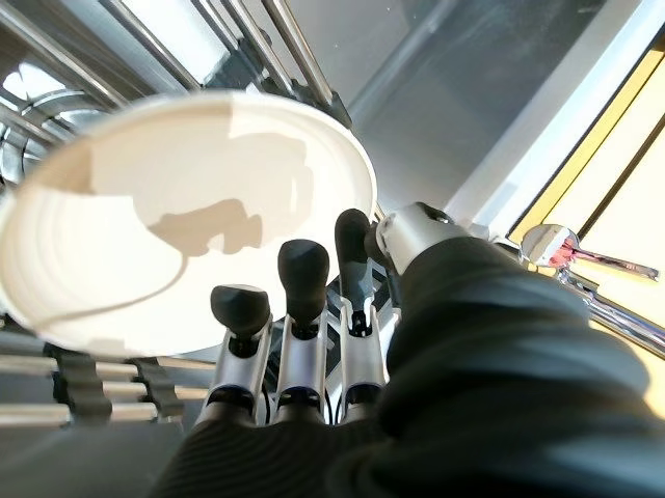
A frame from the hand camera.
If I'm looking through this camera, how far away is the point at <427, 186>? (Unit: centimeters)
36.7 centimeters.
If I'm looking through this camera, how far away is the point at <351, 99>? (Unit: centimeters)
46.0 centimeters.
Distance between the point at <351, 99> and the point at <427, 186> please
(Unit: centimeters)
19.1 centimeters.
